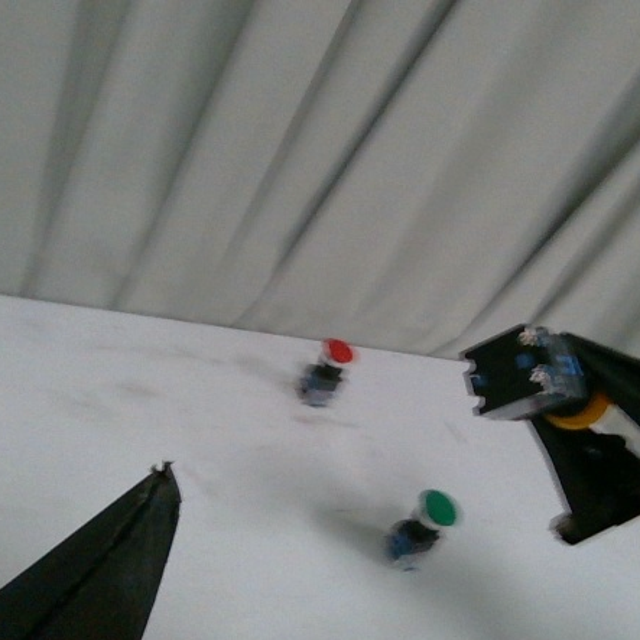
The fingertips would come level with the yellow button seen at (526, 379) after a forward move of 5.6 inches.
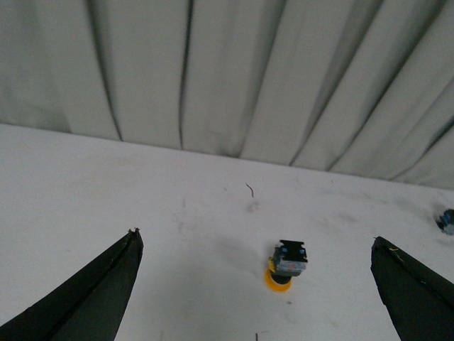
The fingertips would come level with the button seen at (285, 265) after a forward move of 6.5 inches.
